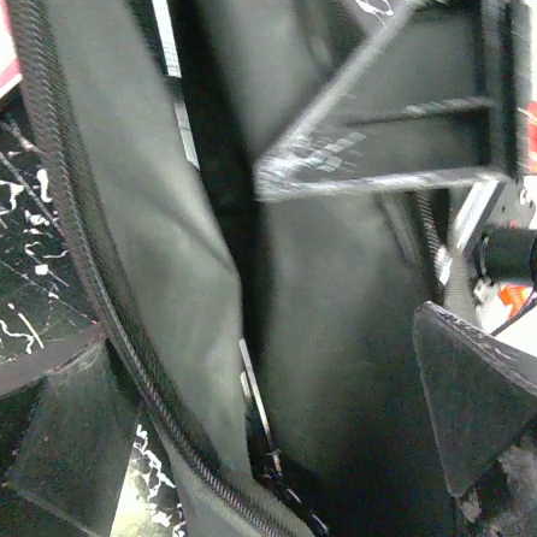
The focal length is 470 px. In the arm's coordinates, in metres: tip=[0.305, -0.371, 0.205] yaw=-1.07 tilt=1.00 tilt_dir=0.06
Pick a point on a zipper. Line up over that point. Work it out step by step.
Zipper: at (49, 110)
Spot straight below the gripper: (124, 279)
Offset right in the image: about -0.068 m
Offset up in the image: about 0.051 m
Image right, in the arm's axes = (cos(yaw), sin(yaw)) = (cos(-1.07), sin(-1.07)) = (0.480, -0.877)
Image up, in the arm's axes = (-sin(yaw), cos(yaw)) = (0.877, 0.480)
Move = offset right * image right + offset up * image up = -0.068 * (0.480, -0.877) + 0.051 * (0.877, 0.480) = (0.012, 0.084) m
Goal = tip + move = (0.305, -0.371) + (0.012, 0.084) = (0.317, -0.287) m
Distance to move = sqrt(0.012^2 + 0.084^2) = 0.085 m
Lined up to begin with (within 0.02 m)? 0.085 >= 0.02, so no
